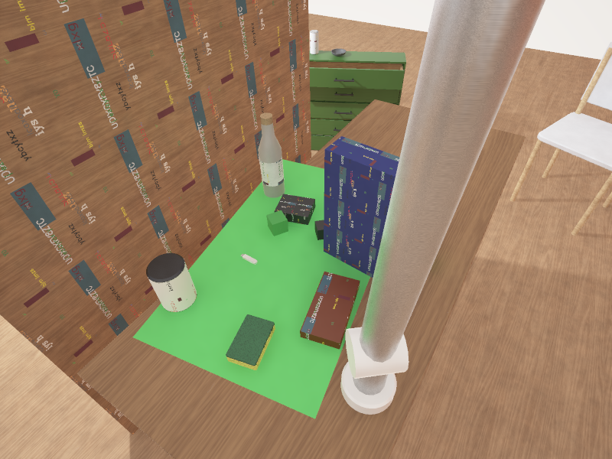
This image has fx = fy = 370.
The depth of the surface at (386, 190) is 0.65 m.
Comparing the box at (330, 310) with the bottle at (271, 159), the nearer to the camera is the box.
The range from the camera to the can at (171, 281) is 0.71 m.
The actual distance between the can at (171, 281) and the bottle at (271, 159) is close to 0.40 m.
Checking the surface at (272, 191) against the sponge at (251, 342), the one with less depth is the sponge at (251, 342).
